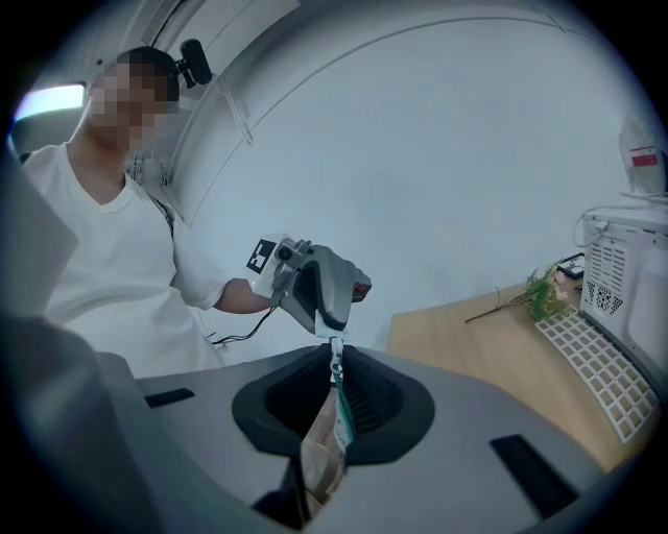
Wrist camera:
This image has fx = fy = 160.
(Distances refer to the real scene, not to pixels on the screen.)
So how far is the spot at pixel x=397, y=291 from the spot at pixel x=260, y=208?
It comes to 97.6 centimetres.

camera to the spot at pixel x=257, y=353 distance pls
About 151.1 centimetres.

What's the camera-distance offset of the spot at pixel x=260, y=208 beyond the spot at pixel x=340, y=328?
83.1 centimetres.

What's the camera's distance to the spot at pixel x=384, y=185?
I'd estimate 64.7 centimetres.

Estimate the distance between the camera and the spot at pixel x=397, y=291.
I'd say 74.5 centimetres.

